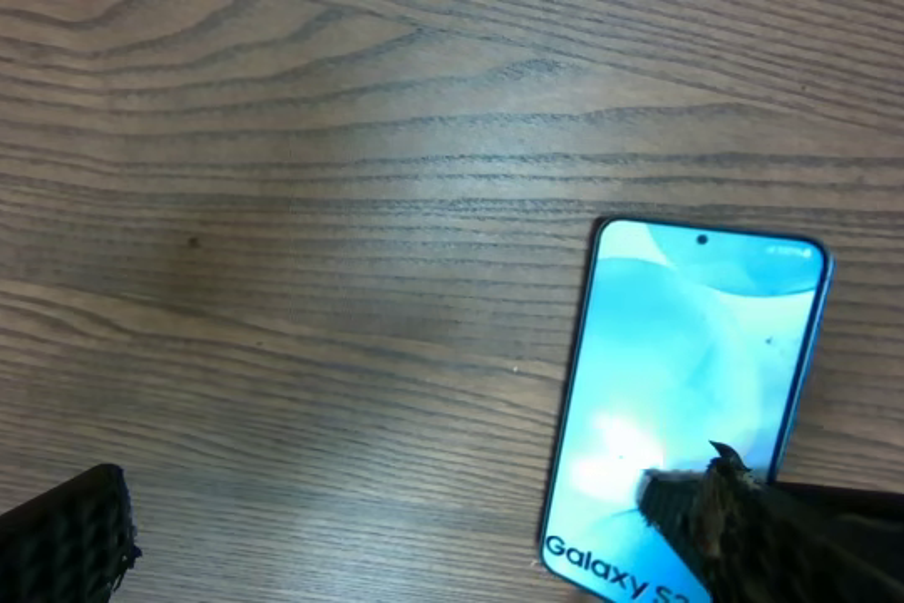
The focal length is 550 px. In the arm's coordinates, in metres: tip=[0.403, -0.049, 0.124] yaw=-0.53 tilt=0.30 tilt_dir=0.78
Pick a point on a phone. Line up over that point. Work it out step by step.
Phone: at (702, 304)
Going straight down, the gripper lands at: (368, 331)
Error right in the image ≈ 0.135 m
Error up in the image ≈ 0.012 m
Image right, in the arm's axes = (cos(yaw), sin(yaw)) = (cos(-0.53), sin(-0.53)) = (0.863, -0.506)
Image up, in the arm's axes = (-sin(yaw), cos(yaw)) = (0.506, 0.863)
Move = error right × image right + error up × image up = 0.135 × (0.863, -0.506) + 0.012 × (0.506, 0.863) = (0.123, -0.058) m
New position = tip + move = (0.403, -0.049) + (0.123, -0.058) = (0.526, -0.107) m
Length of the move = √(0.123² + (-0.058)²) = 0.136 m
Lined up before moving (within 0.02 m)? 0.136 ≥ 0.02, so no
